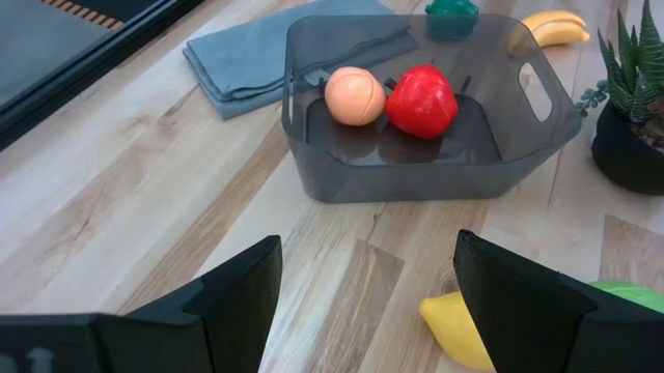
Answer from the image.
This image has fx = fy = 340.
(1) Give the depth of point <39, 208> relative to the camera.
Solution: 26.7 centimeters
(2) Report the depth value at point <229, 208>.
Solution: 27.1 centimeters
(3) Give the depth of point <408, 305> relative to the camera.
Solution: 23.3 centimeters
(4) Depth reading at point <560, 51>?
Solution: 38.5 centimeters
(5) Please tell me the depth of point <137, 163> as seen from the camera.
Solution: 29.3 centimeters
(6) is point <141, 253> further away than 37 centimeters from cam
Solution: No
